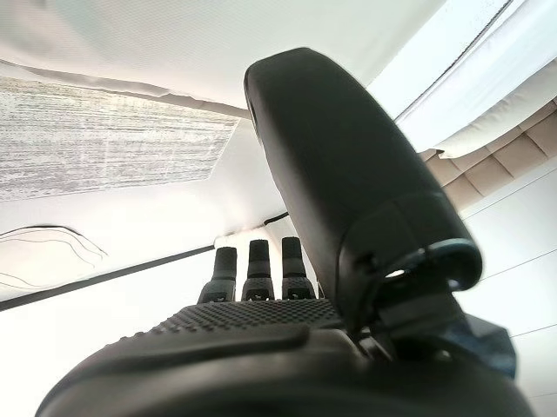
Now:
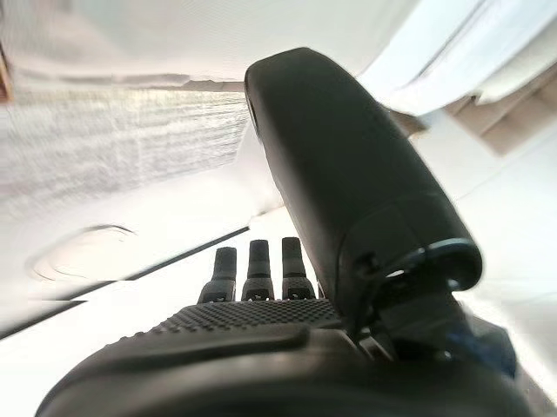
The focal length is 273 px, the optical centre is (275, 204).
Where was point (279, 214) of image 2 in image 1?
[247, 236]
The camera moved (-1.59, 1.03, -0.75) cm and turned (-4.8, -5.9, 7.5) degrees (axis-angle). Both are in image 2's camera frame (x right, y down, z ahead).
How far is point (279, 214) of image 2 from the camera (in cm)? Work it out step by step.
Match in image 1: (247, 236)
Lens distortion: small
With the camera's turn undone = (247, 236) rotated by (4.8, 5.9, -7.5) degrees = (278, 214)
Shift in x = 278 − 279 = -1 px, too small to triangulate
Depth by eye ≈ 333.5 cm
